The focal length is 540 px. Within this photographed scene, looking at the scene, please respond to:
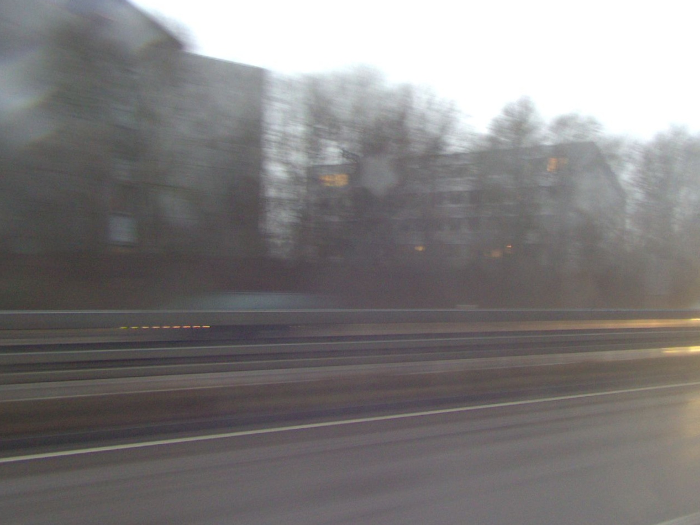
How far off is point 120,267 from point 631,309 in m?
24.1

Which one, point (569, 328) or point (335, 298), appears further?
point (569, 328)

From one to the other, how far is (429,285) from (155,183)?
15.0 m

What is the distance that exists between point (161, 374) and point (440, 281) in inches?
1206

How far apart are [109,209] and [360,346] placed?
20.7 metres

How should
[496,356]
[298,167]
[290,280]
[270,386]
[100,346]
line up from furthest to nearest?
[290,280] > [298,167] > [496,356] > [270,386] > [100,346]

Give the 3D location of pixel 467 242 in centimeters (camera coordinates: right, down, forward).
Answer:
(740, -120, 3364)

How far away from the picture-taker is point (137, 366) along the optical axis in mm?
6422

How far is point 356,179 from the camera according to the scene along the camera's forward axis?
97.7 ft

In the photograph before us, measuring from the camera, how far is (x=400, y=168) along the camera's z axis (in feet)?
91.5

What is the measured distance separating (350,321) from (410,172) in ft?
68.3

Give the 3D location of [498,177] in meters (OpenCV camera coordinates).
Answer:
(8.99, -4.91, 32.53)

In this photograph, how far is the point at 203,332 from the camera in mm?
7350

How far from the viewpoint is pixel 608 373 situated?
928cm

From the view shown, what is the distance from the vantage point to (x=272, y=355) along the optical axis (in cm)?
707

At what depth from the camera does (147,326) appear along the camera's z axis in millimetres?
6686

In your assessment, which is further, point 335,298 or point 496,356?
point 496,356

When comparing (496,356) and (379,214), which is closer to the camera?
(496,356)

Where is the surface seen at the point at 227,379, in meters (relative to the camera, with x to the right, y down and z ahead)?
(-1.72, 1.60, 7.82)

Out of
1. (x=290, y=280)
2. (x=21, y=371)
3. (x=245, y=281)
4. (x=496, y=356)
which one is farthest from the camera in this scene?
(x=290, y=280)

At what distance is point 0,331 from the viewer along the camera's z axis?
623 centimetres

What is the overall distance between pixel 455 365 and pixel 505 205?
83.7 feet

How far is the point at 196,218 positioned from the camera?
42825 mm
